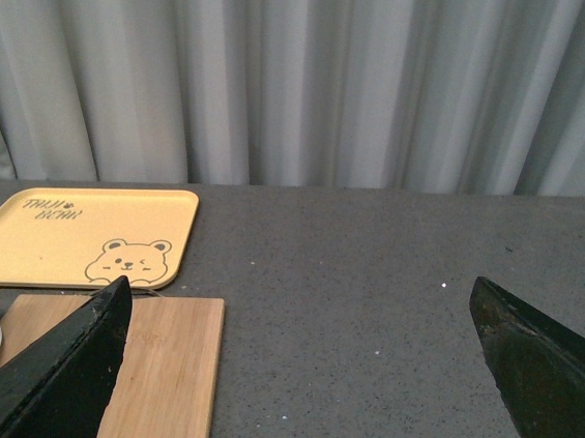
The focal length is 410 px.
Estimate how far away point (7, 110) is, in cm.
69.1
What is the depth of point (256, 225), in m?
0.626
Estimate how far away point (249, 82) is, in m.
0.672
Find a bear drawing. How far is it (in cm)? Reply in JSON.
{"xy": [137, 261], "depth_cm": 54.3}
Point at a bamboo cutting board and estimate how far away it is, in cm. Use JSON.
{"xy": [165, 388], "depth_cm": 36.5}
